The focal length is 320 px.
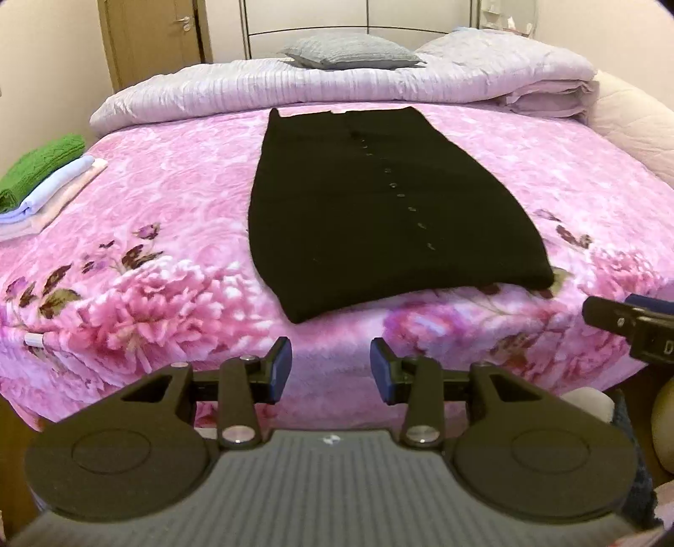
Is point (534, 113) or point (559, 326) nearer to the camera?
point (559, 326)

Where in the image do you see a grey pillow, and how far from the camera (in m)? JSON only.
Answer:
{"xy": [350, 51], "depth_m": 0.840}

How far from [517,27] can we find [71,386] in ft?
8.009

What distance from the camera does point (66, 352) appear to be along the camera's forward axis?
26.6 cm

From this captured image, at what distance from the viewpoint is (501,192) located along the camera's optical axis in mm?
426

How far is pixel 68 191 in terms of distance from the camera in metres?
0.496

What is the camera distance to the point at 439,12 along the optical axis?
1.659 meters

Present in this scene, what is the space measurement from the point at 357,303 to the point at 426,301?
0.069m

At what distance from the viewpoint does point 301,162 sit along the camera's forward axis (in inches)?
20.82

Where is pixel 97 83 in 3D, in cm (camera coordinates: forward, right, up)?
(134.4, -149.2, 118.3)

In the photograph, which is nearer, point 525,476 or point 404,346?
point 525,476

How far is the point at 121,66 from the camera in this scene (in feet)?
4.432

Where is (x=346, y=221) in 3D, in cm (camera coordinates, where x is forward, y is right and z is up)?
(37.6, 2.0, 5.6)

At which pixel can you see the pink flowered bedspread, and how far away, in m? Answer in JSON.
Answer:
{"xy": [169, 189], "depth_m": 0.514}

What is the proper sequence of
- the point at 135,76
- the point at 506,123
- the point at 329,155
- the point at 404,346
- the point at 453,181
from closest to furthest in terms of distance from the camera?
the point at 404,346
the point at 453,181
the point at 329,155
the point at 506,123
the point at 135,76

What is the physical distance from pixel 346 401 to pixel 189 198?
0.395 meters

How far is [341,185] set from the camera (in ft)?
1.467

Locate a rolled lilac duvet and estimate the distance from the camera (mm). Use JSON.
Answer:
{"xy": [337, 84], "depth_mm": 832}

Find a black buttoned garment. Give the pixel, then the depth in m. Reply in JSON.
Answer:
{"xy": [379, 211], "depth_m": 0.388}

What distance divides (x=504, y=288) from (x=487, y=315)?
4.6 centimetres

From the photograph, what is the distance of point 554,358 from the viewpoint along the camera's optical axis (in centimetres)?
33.9
